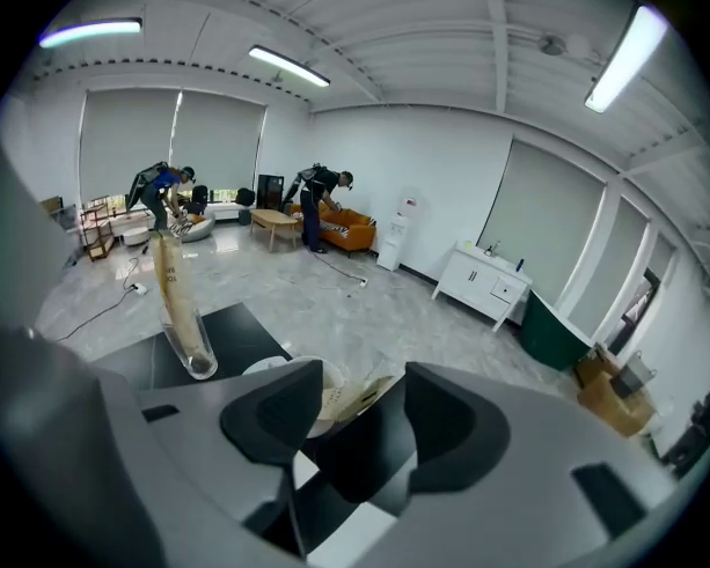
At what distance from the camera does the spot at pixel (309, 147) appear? 331.5 cm
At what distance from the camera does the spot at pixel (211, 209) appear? 260.9 cm
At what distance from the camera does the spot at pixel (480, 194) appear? 190.9 cm
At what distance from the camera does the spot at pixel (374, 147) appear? 255.6 cm
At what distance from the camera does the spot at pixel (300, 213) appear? 330.6 cm
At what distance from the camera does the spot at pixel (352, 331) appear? 143.9 cm
